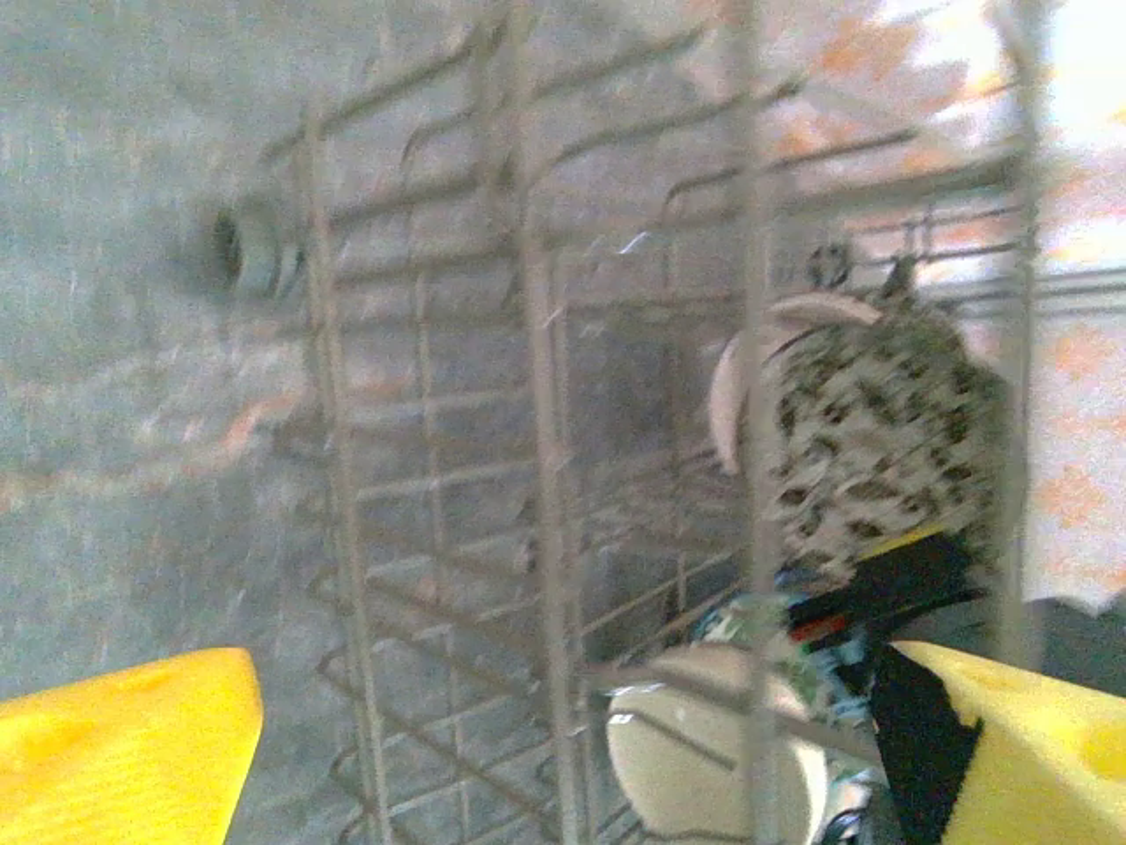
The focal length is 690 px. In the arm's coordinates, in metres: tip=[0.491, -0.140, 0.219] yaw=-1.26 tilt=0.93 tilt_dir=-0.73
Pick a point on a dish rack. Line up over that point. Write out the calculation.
Dish rack: pixel (530, 511)
Where the gripper would land: (115, 521)
Error right in the picture ≈ 0.190 m
Error up in the picture ≈ -0.020 m
Picture right, in the arm's axes = (cos(yaw), sin(yaw)) = (cos(-1.26), sin(-1.26)) = (0.306, -0.952)
Picture up, in the arm's axes = (-sin(yaw), cos(yaw)) = (0.952, 0.306)
Move = error right · picture right + error up · picture up = 0.190 · (0.306, -0.952) + (-0.020) · (0.952, 0.306) = (0.039, -0.187) m
Goal = tip + move = (0.491, -0.140) + (0.039, -0.187) = (0.530, -0.327) m
Length of the move = √(0.039² + (-0.187)²) = 0.191 m
Lined up before moving (within 0.02 m)? 0.191 ≥ 0.02, so no
